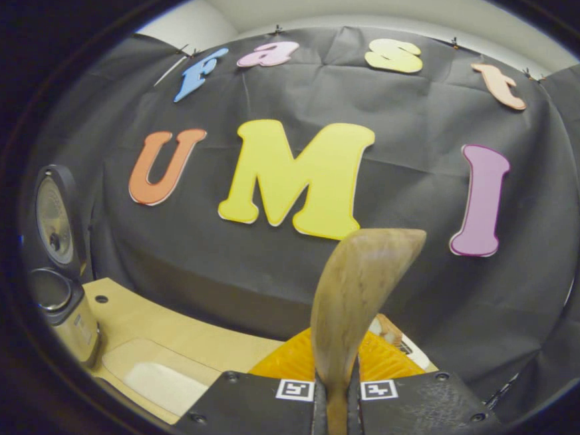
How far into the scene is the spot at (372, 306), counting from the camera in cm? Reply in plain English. Roughly 6.6 centimetres from the viewpoint.
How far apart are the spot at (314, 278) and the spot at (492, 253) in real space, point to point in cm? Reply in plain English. About 42.5 centimetres.
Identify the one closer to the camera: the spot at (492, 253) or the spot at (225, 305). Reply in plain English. That would be the spot at (492, 253).
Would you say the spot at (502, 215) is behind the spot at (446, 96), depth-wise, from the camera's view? no
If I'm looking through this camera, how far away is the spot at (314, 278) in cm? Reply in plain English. The camera is 45.6 centimetres from the spot at (314, 278).
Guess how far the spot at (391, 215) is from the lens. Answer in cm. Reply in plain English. 41.7 centimetres or so.
